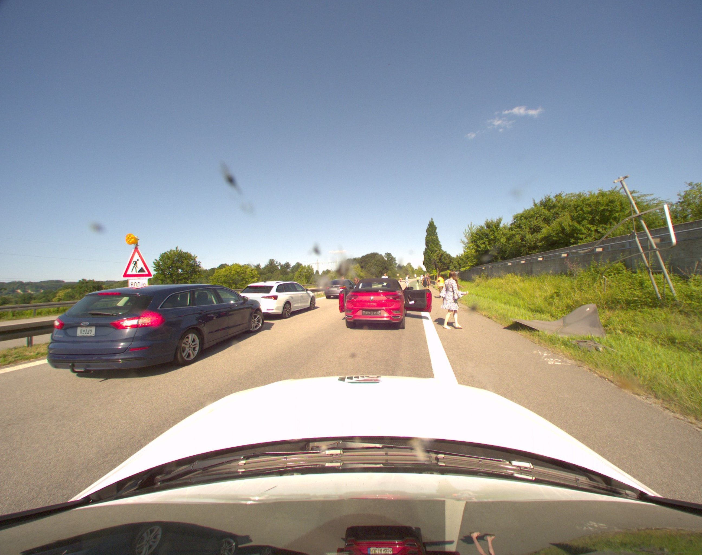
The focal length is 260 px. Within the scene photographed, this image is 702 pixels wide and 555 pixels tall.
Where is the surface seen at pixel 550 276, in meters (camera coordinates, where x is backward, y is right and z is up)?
(-13.67, 10.12, -0.04)

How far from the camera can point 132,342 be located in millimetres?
4021

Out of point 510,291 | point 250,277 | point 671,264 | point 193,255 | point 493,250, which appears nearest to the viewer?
point 671,264

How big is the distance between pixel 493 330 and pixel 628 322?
3.41 meters

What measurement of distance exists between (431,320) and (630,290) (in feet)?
19.7

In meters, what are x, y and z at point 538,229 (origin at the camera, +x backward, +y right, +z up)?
(-20.61, 14.29, 3.58)

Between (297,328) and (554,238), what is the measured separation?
53.9 ft

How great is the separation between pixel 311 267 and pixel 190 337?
72.6m

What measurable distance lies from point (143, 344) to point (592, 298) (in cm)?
1260

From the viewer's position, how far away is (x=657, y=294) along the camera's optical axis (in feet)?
23.1

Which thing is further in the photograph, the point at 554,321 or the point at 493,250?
the point at 493,250

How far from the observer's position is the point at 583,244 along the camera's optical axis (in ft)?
40.0

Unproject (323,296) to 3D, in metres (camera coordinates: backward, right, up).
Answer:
(-21.23, -2.64, -1.67)

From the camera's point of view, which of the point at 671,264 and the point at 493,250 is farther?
the point at 493,250

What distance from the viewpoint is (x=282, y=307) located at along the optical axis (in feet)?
32.9

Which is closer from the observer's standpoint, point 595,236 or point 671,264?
point 671,264

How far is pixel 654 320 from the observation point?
646 cm

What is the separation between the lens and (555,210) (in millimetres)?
19084

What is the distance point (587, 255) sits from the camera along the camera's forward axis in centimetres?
1198

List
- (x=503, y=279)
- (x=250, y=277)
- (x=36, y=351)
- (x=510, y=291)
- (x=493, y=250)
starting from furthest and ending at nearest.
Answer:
1. (x=250, y=277)
2. (x=493, y=250)
3. (x=503, y=279)
4. (x=510, y=291)
5. (x=36, y=351)

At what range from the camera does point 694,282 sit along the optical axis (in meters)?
6.52

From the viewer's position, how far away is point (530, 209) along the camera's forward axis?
1969 cm

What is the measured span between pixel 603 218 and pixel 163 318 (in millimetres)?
18998
